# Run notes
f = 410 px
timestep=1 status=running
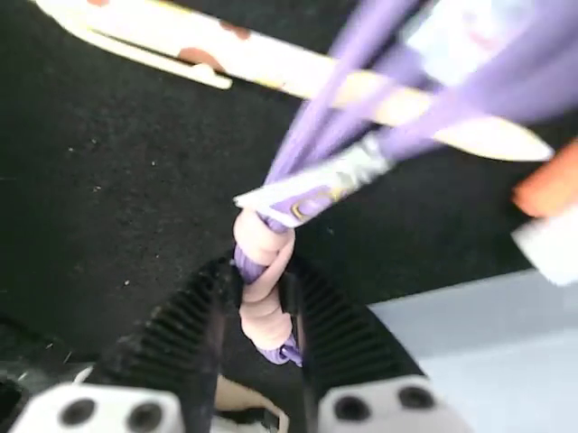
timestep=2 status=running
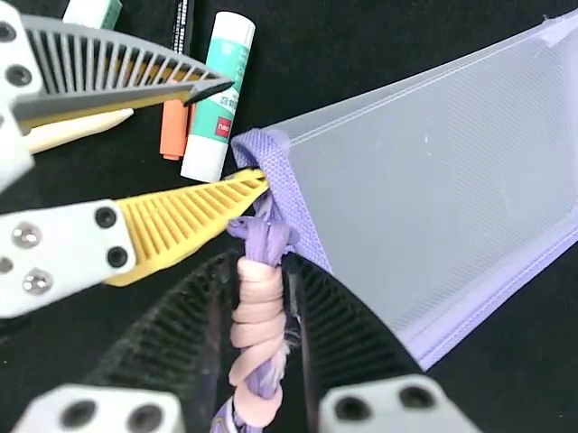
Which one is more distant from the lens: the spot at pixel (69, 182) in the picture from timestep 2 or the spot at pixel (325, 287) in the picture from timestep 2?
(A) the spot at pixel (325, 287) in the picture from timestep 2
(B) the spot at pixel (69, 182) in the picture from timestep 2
B
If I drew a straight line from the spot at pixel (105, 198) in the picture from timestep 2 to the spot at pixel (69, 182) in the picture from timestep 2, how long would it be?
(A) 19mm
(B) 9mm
A
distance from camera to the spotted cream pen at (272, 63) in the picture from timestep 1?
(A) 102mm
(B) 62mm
A
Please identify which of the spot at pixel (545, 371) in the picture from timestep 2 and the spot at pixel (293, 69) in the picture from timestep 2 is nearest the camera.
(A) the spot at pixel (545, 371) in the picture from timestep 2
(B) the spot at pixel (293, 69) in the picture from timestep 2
B
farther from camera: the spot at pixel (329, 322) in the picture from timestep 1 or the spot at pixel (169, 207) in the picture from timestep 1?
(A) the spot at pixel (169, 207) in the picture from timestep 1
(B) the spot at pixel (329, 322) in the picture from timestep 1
A
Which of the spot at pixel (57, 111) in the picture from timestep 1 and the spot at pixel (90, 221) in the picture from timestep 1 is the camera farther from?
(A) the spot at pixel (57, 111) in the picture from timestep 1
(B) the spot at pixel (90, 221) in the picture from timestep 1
B
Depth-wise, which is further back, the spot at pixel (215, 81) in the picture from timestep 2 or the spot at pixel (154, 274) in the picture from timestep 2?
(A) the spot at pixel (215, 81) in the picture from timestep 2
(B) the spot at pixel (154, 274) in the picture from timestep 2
B
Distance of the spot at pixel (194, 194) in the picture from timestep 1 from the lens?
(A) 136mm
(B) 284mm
A
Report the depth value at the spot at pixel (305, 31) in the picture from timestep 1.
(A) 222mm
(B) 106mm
B
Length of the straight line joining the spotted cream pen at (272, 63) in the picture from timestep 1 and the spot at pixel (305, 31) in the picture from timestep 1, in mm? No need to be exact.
13mm
